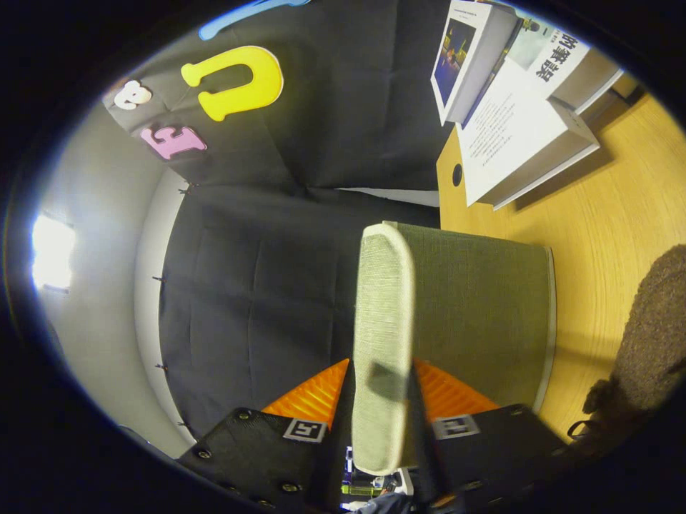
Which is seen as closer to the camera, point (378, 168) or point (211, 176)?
point (378, 168)

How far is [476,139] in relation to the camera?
0.198 metres

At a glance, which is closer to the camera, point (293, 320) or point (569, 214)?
point (569, 214)

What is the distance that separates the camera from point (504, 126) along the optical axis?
0.137 meters

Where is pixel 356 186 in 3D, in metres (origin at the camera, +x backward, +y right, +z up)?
(-0.958, 0.048, 0.344)

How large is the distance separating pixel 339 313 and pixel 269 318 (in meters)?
0.332

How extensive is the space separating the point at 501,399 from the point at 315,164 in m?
0.937

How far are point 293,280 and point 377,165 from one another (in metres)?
0.639

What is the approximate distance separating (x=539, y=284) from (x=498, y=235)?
0.146 metres

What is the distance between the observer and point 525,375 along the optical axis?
0.429ft

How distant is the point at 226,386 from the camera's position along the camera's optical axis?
3.014ft

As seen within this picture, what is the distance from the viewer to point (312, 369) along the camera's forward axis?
0.908m

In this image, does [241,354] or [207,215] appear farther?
[207,215]

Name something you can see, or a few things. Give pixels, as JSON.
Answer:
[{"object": "wooden bench", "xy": [631, 200]}, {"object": "storage box lid", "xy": [381, 314]}, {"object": "dark brown fuzzy shoe", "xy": [659, 335]}]

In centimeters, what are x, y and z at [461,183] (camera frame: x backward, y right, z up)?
(-42.2, 24.1, 18.0)

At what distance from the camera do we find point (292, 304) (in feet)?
3.254

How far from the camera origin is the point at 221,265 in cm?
109.5

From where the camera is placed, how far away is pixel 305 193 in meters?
1.041
